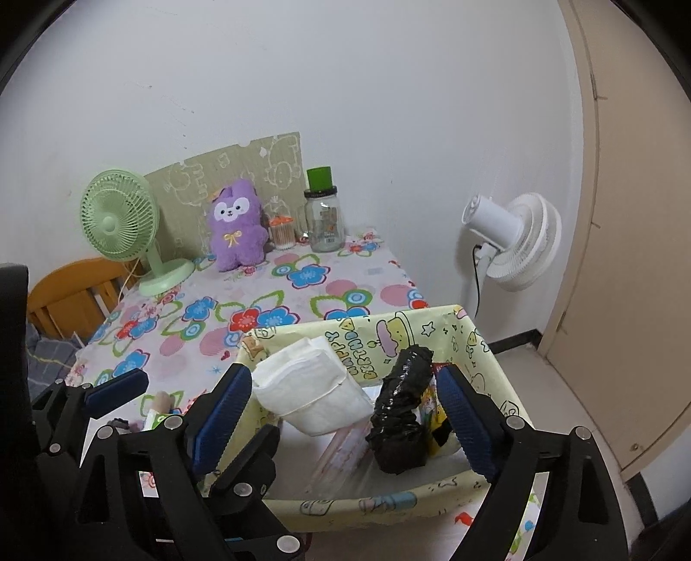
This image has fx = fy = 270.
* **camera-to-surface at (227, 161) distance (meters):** 0.571
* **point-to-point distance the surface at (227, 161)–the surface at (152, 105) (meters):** 0.301
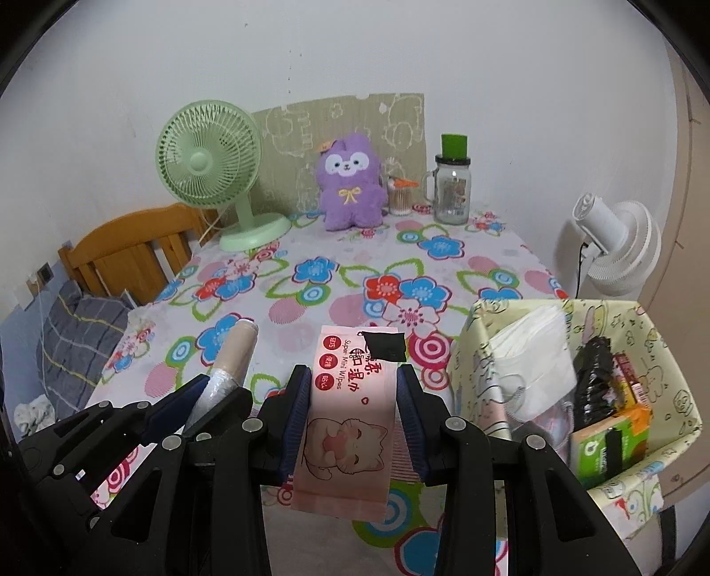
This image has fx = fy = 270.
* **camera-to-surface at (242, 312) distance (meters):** 0.368
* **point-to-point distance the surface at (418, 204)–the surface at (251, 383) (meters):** 0.559
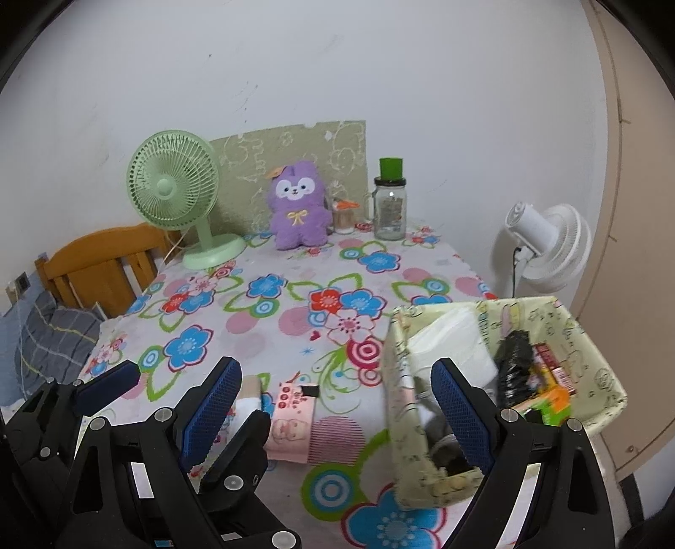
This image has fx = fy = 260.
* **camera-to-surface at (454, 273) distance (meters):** 0.446
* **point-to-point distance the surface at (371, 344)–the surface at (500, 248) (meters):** 0.718
